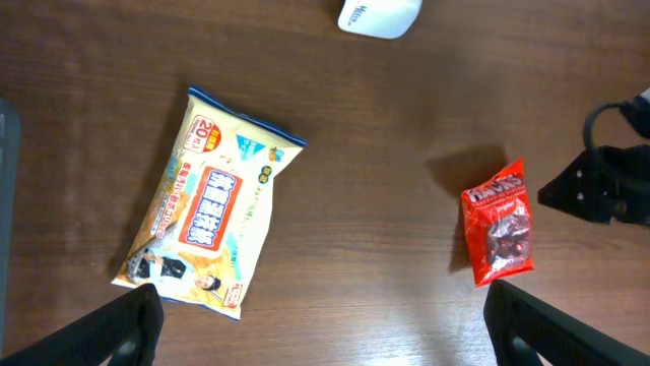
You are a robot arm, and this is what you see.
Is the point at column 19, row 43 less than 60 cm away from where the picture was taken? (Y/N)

Y

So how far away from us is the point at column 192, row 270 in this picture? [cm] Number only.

34.4

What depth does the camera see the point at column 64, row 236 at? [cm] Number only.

34.2

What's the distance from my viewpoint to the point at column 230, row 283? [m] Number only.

0.359

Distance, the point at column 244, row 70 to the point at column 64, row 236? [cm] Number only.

26.4

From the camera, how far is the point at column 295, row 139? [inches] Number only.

15.1

